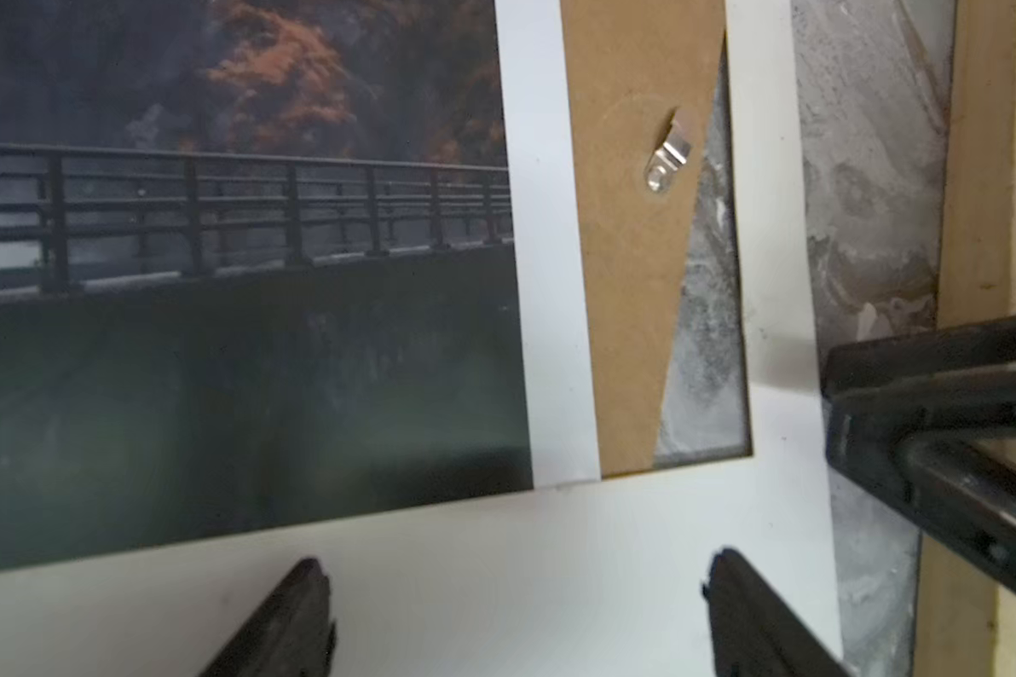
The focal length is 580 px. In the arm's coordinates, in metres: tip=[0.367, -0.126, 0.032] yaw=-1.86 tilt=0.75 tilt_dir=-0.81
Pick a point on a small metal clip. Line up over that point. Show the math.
Small metal clip: pixel (666, 163)
Spot straight below the gripper: (467, 554)
Error right in the image ≈ 0.051 m
Error up in the image ≈ 0.081 m
Image right, in the arm's axes = (cos(yaw), sin(yaw)) = (cos(-1.86), sin(-1.86)) = (-0.285, -0.958)
Image up, in the arm's axes = (-sin(yaw), cos(yaw)) = (0.958, -0.285)
Move = error right * image right + error up * image up = 0.051 * (-0.285, -0.958) + 0.081 * (0.958, -0.285) = (0.063, -0.072) m
Goal = tip + move = (0.367, -0.126) + (0.063, -0.072) = (0.430, -0.198) m
Length of the move = sqrt(0.063^2 + (-0.072)^2) = 0.096 m
Lined up to begin with (within 0.02 m)? 0.096 >= 0.02, so no
